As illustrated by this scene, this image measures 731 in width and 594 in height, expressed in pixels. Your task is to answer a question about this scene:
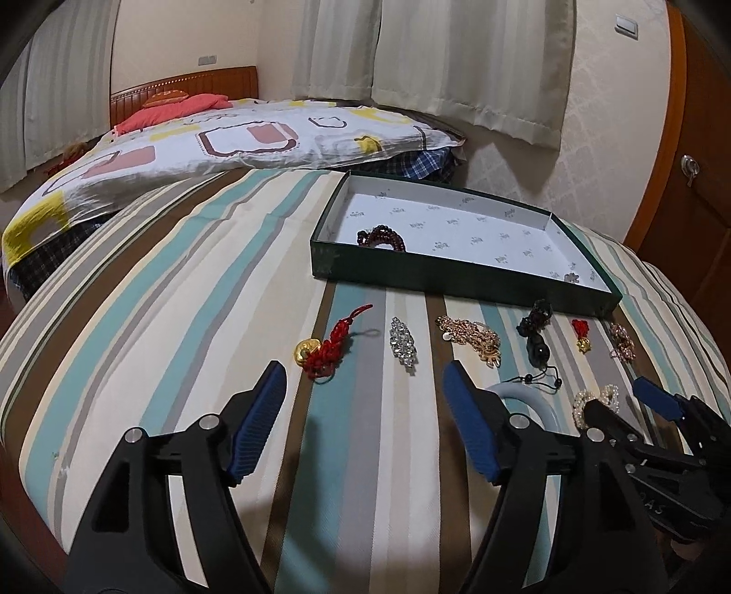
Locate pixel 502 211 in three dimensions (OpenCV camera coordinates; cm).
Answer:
(21.1, -12.8, 38.3)

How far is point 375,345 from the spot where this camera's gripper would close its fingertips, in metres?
0.06

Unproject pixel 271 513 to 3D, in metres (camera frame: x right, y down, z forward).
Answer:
(-0.045, 0.105, 0.099)

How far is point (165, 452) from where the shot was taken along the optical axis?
0.192 ft

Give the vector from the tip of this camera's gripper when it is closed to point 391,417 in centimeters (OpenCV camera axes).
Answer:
(1.5, 3.5, 1.8)

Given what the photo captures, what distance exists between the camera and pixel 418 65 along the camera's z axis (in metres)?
0.83

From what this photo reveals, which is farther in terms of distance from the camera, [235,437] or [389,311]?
[389,311]

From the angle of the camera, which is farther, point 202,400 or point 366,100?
point 366,100

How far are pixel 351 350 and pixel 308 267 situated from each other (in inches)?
3.86

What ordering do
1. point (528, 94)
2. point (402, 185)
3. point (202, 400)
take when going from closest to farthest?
point (202, 400) → point (402, 185) → point (528, 94)

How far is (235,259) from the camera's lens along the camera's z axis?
244 mm

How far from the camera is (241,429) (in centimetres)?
7.2

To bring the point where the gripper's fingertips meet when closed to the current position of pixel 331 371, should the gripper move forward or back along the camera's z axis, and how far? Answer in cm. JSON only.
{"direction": "forward", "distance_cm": 3.7}

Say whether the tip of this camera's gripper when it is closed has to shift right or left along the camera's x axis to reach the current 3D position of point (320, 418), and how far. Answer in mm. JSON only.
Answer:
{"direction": "left", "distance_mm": 25}

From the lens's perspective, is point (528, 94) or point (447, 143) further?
point (447, 143)

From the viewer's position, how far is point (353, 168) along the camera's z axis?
2.466 ft

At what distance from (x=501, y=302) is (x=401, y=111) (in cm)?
117.1

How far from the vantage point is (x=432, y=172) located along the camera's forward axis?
843mm

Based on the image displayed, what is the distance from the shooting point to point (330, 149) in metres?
0.68

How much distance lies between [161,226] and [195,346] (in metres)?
0.23

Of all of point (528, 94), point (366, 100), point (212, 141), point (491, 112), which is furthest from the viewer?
point (366, 100)

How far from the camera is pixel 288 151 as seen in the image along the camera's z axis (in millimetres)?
613

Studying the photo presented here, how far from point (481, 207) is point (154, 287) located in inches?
16.85

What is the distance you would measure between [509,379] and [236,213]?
1.102 ft

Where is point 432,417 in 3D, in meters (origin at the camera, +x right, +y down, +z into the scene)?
(0.039, 0.072, 0.150)

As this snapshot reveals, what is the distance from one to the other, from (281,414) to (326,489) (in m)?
0.05

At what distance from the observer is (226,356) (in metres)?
0.17
